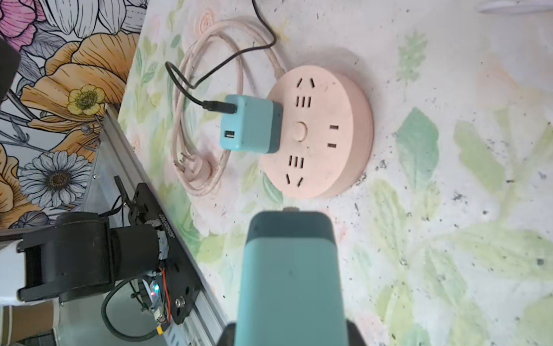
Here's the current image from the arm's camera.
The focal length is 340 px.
how far away is the spot at (291, 102) from the camera in this shot
a. 273 millimeters
b. 537 millimeters
c. 1056 millimeters
d. 139 millimeters
a. 273 millimeters
depth check: the spot at (149, 217) vs the spot at (448, 248), which is farther
a. the spot at (448, 248)
b. the spot at (149, 217)
b. the spot at (149, 217)
distance camera the spot at (159, 98)
a. 499 millimeters
b. 290 millimeters
a. 499 millimeters
Less than 1000 millimeters from the camera: is that where the spot at (24, 21) is?
a. No
b. Yes
b. Yes
Which sits further from the lens, the spot at (427, 74) or the spot at (319, 9)?
a. the spot at (319, 9)
b. the spot at (427, 74)
a. the spot at (319, 9)
Please determine how far apart the spot at (319, 9) and the spot at (448, 248) are.
a. 95 millimeters
b. 208 millimeters
b. 208 millimeters
